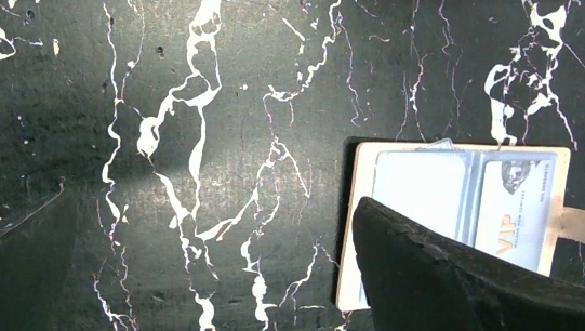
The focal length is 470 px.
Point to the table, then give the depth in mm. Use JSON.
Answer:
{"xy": [39, 119], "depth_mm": 215}

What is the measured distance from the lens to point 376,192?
0.29 m

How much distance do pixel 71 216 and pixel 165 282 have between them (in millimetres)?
130

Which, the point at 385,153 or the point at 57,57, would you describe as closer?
the point at 57,57

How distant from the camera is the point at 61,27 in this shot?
8.28 inches

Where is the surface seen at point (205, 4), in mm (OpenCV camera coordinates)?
(-45, -83, 234)

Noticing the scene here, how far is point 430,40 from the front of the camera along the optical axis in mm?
288

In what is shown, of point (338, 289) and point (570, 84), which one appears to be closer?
point (338, 289)

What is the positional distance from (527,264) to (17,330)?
329 mm

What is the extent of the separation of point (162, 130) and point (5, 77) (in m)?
0.08

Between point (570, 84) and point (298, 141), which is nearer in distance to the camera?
point (298, 141)

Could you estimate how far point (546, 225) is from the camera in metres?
0.34

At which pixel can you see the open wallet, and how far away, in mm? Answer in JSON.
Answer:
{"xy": [362, 171], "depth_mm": 283}

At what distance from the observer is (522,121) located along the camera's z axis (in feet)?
1.06

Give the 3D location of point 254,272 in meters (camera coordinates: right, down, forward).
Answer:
(-0.023, 0.062, 0.275)

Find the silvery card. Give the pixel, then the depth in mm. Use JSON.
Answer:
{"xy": [515, 211], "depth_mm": 329}

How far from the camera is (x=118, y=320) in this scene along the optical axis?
0.25 metres

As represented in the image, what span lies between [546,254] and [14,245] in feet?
1.13

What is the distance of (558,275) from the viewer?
0.36 metres

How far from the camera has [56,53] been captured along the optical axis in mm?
212
